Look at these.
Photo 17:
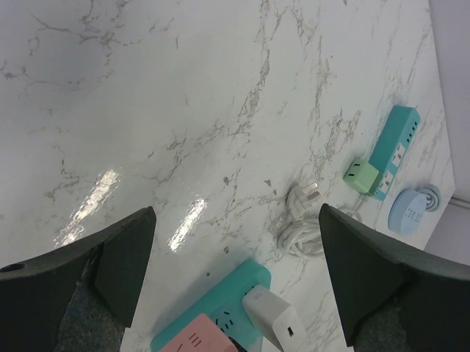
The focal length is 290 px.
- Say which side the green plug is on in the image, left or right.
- right
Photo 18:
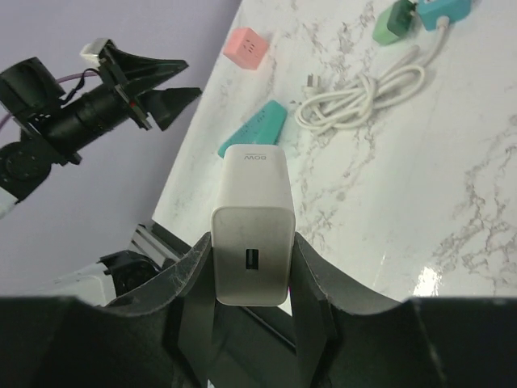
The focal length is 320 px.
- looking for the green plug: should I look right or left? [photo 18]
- right
